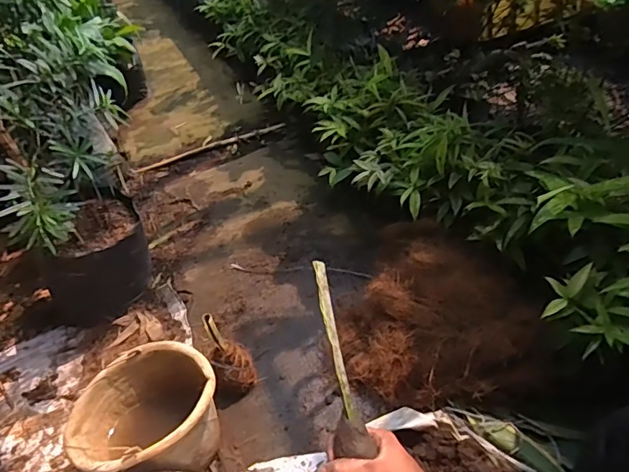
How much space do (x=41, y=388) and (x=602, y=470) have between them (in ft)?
3.418

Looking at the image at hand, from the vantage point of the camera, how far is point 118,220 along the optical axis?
110.9cm

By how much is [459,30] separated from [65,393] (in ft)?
4.556

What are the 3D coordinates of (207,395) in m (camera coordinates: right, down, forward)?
(-0.174, 0.258, 0.784)

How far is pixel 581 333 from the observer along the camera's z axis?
72.6 cm

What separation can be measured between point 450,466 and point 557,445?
18.9 centimetres

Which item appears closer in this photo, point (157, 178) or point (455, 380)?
point (455, 380)

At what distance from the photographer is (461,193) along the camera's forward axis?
101.0 cm

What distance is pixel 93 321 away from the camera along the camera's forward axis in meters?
1.139

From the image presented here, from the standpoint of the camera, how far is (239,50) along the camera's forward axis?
1.910 metres

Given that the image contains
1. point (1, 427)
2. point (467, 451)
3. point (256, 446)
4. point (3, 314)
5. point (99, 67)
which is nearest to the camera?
point (467, 451)

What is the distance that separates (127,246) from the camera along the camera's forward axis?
1095mm

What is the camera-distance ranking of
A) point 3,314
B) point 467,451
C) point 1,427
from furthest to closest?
point 3,314 > point 1,427 > point 467,451

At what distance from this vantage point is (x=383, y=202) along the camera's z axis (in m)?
1.245

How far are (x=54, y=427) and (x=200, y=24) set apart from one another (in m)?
2.038

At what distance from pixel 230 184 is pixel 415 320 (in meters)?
0.810

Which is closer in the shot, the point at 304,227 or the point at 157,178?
the point at 304,227

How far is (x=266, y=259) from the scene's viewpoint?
47.48 inches

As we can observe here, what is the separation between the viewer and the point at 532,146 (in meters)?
0.922

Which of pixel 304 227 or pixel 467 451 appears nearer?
pixel 467 451

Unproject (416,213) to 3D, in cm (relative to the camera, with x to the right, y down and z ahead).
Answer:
(21.4, -4.9, 103.6)

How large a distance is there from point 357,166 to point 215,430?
0.600m

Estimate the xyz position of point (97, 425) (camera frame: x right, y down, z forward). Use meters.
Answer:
(-0.378, 0.329, 0.837)
